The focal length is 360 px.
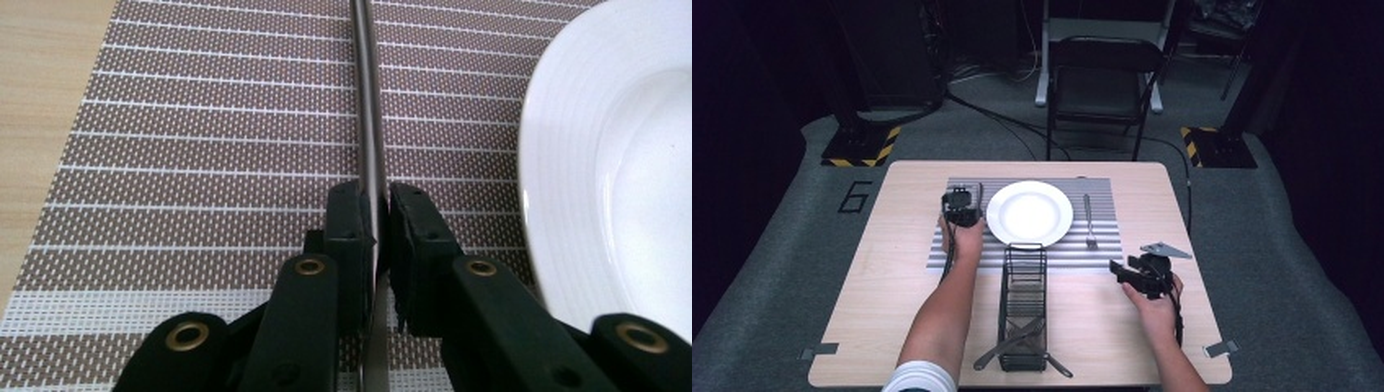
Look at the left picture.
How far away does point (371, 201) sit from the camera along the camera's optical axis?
97 mm

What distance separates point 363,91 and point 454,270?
0.083 metres

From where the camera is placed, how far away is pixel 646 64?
0.403 ft

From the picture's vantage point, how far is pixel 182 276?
0.332ft

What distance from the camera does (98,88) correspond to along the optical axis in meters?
0.122

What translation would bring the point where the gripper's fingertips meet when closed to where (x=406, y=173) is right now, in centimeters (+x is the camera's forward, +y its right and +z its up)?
(1.1, 1.2, 1.5)

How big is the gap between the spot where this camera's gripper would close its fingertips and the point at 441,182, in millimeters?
30

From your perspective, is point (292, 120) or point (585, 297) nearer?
point (585, 297)

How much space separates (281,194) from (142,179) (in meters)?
0.044

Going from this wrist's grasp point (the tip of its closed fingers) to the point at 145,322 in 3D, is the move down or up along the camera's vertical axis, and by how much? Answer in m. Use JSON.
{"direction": "down", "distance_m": 0.027}

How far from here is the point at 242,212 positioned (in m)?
0.111

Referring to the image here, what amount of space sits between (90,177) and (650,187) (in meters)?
0.192

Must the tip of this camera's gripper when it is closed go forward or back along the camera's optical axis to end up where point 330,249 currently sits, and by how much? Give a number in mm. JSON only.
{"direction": "back", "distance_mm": 38}

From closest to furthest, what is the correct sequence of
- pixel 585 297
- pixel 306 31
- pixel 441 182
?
pixel 585 297 < pixel 441 182 < pixel 306 31

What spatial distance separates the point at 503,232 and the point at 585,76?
0.056 m

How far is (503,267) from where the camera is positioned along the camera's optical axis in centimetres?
7.3

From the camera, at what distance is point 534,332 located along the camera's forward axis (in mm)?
53

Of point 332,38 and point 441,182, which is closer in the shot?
point 441,182

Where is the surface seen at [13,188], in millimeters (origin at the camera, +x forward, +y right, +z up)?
(105, -99, 2)

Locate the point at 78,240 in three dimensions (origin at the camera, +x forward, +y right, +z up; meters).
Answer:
(0.101, -0.077, -0.013)

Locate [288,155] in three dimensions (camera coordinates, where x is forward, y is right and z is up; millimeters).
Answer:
(122, -20, 14)

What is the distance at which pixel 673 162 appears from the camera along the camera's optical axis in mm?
134

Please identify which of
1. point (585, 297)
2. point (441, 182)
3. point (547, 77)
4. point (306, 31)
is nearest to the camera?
point (585, 297)

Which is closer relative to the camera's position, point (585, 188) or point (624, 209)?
point (585, 188)

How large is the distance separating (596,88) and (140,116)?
0.151m

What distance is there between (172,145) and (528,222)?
109 mm

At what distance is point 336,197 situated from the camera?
0.092 metres
